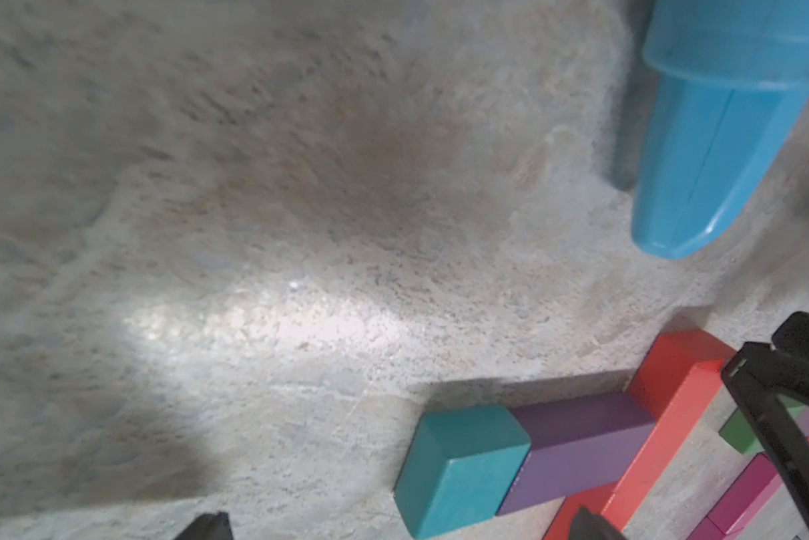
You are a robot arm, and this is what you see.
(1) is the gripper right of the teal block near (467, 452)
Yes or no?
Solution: no
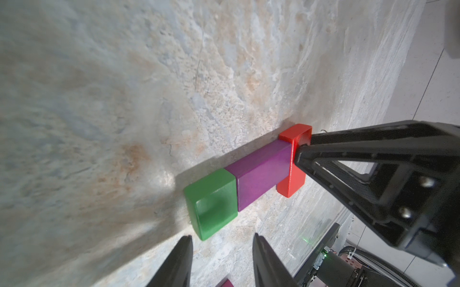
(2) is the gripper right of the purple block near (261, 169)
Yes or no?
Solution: no
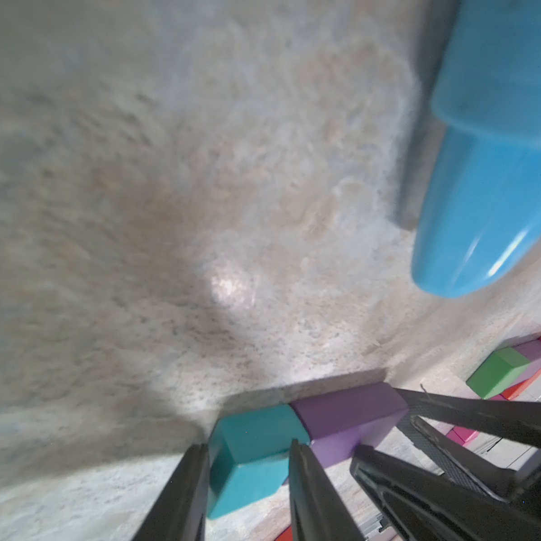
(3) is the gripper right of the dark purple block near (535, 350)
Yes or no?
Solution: no
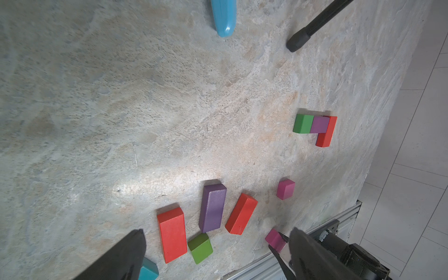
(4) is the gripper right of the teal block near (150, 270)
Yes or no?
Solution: yes
